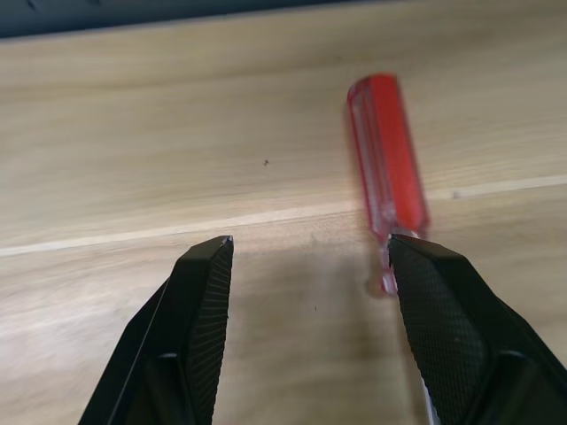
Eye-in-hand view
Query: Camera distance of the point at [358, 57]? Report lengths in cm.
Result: 16.7
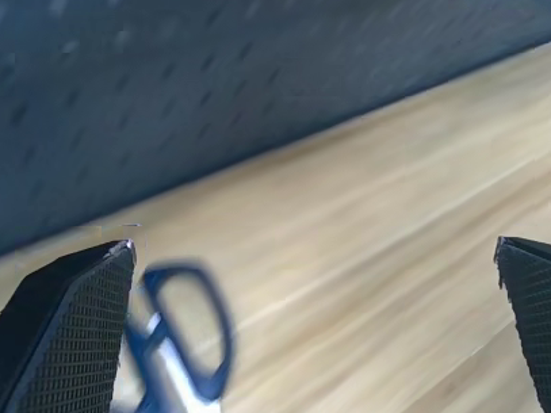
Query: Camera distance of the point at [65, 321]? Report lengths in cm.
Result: 7.2
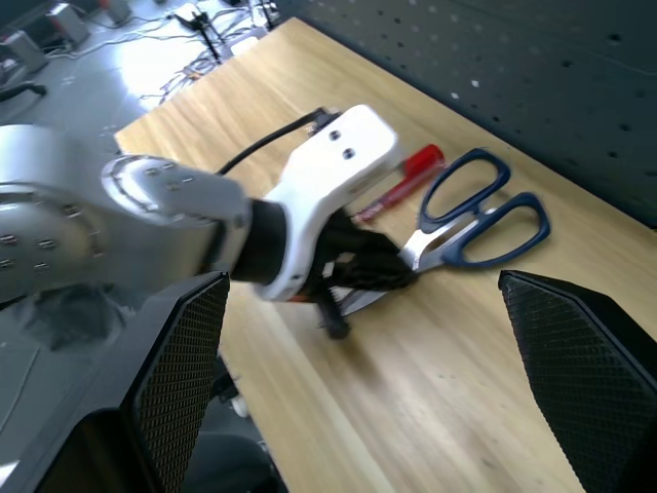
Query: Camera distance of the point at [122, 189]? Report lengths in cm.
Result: 16.7
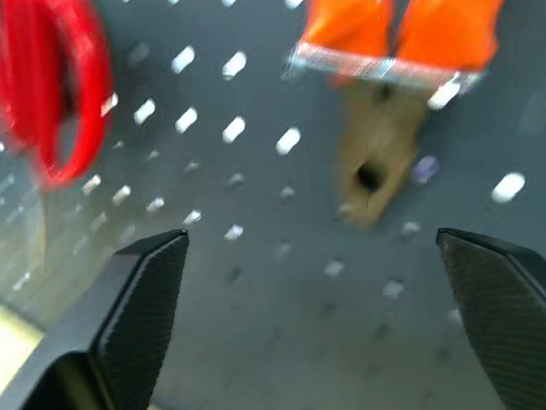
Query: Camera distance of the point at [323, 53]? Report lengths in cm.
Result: 10.3
